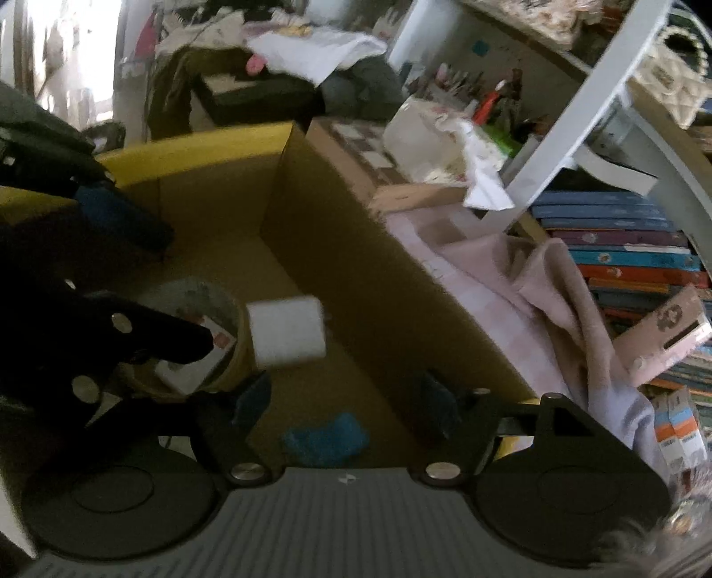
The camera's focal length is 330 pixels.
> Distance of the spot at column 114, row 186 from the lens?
I'd say 11.9 cm.
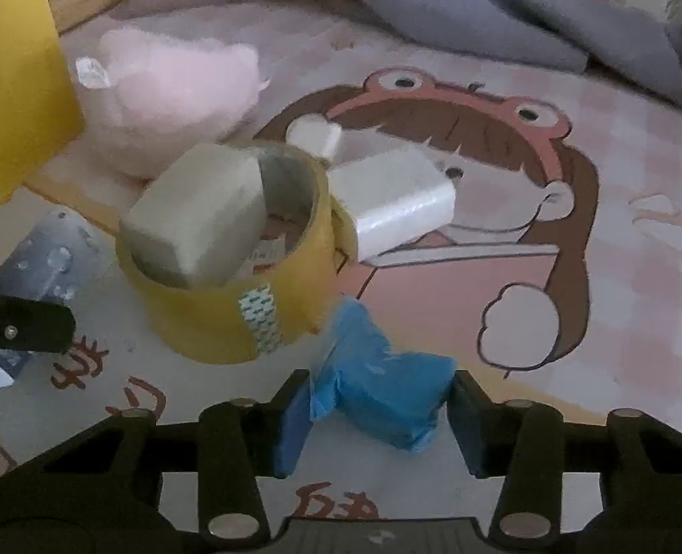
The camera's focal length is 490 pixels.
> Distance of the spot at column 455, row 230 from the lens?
I'd say 23.3 cm.
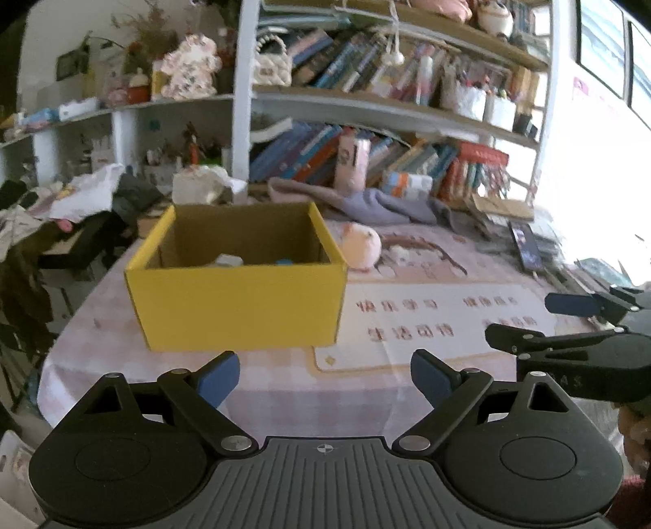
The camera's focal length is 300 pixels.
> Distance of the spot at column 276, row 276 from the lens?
I'd say 30.8 cm.
